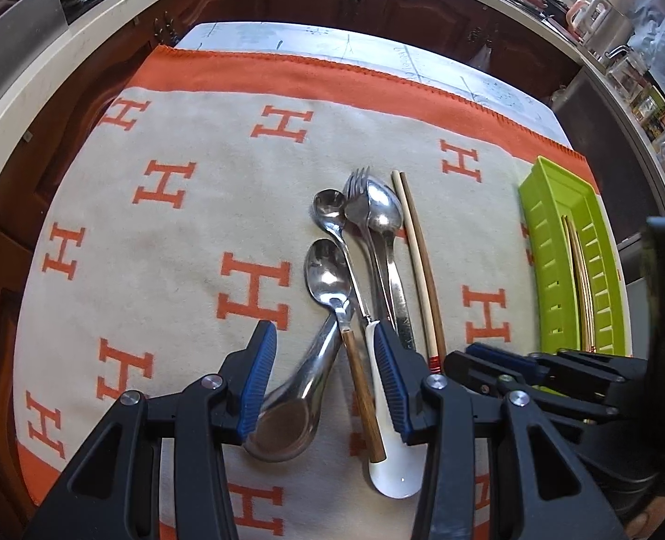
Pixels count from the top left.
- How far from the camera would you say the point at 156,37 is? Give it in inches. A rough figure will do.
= 11
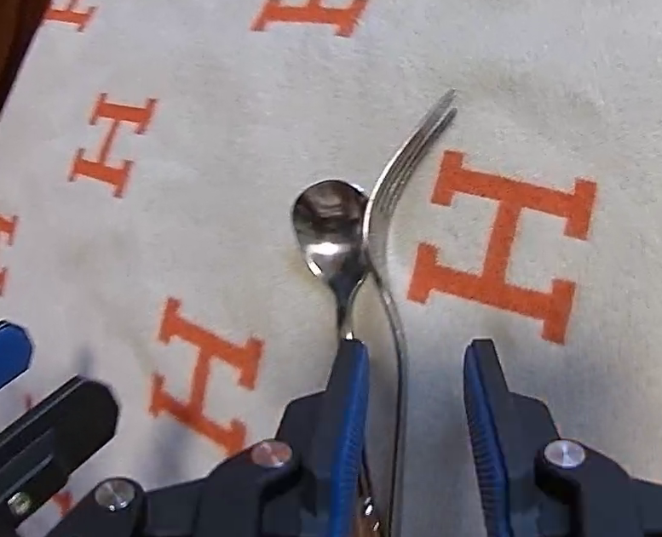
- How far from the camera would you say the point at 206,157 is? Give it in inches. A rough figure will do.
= 7
